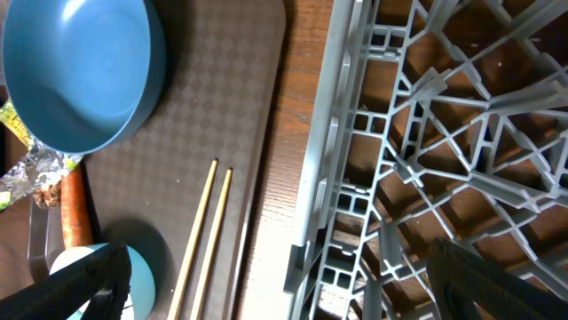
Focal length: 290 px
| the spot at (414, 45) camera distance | 0.229 m. |
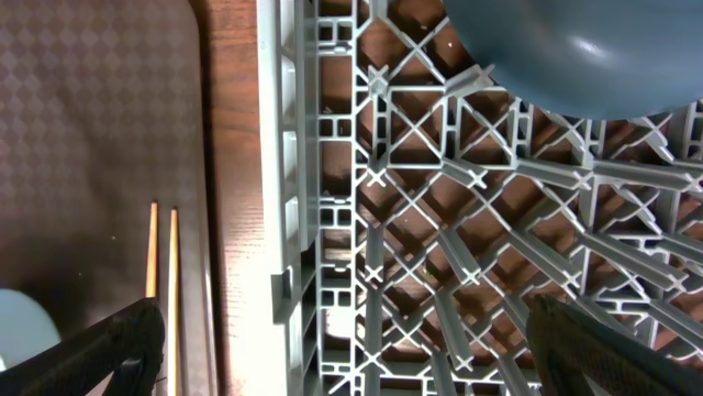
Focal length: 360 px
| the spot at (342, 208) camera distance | 0.272 m. |
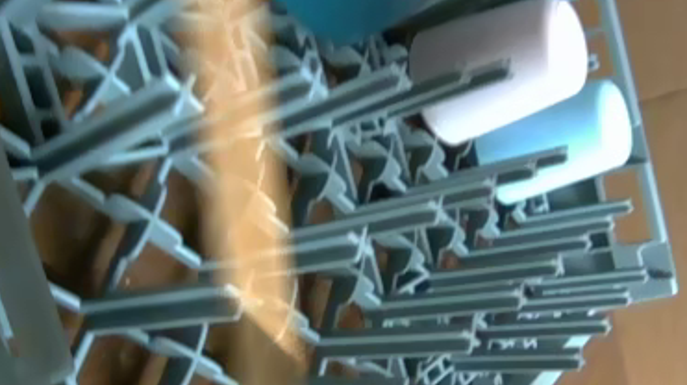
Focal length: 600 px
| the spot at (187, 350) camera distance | 0.220 m. |
